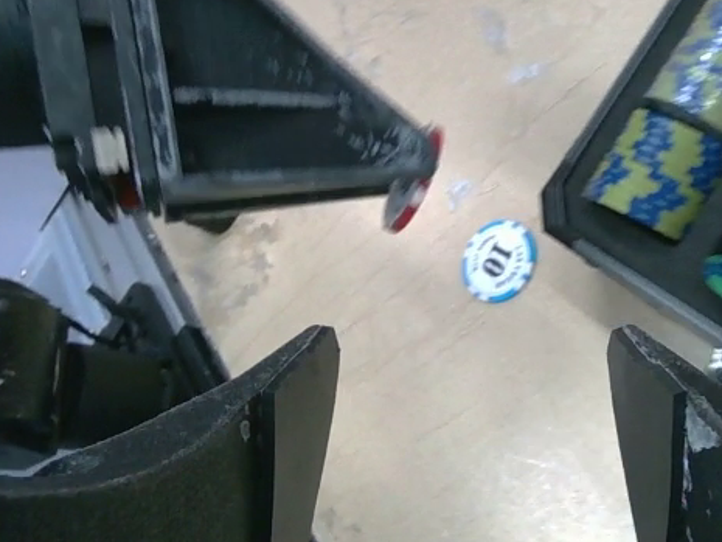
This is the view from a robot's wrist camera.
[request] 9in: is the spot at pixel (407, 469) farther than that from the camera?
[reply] Yes
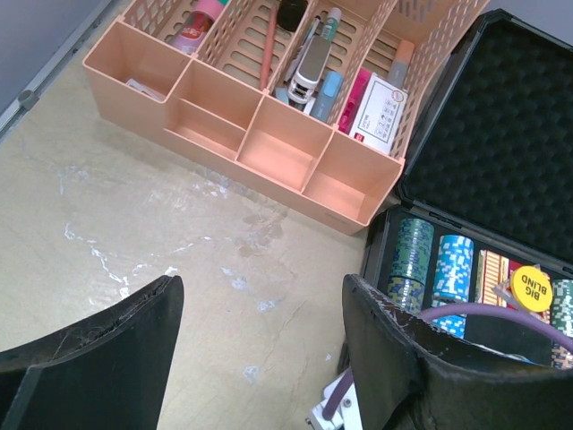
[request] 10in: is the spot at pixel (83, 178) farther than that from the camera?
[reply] Yes
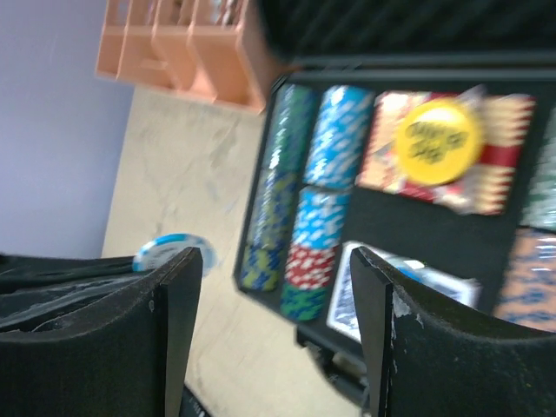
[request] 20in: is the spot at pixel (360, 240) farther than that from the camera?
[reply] No
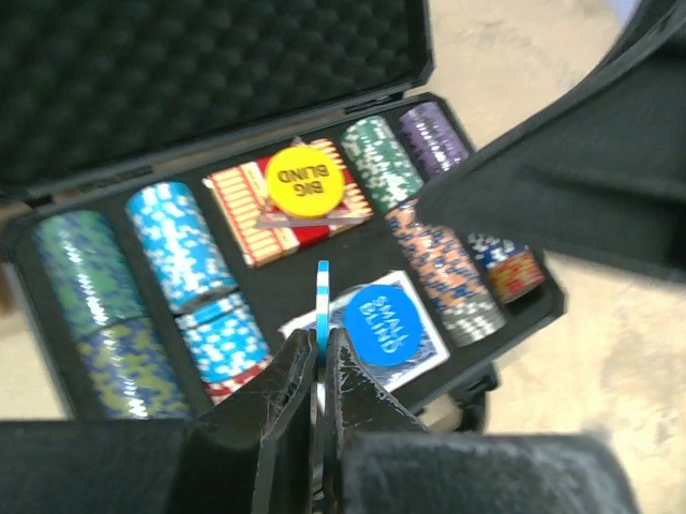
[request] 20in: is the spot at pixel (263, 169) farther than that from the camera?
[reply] No
